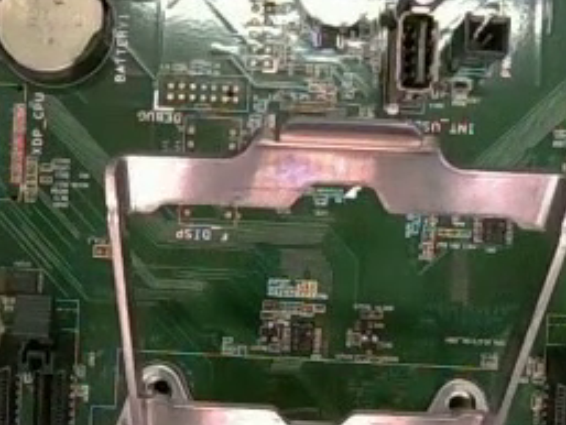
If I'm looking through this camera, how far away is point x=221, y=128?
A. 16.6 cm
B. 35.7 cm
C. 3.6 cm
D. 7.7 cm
A.
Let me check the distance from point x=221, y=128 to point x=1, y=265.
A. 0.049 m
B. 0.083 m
A.
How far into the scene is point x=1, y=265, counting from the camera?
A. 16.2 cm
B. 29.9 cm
A.
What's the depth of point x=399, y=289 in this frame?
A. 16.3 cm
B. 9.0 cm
A.
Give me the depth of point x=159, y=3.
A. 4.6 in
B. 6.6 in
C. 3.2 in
B.
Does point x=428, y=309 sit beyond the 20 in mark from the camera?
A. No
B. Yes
A.
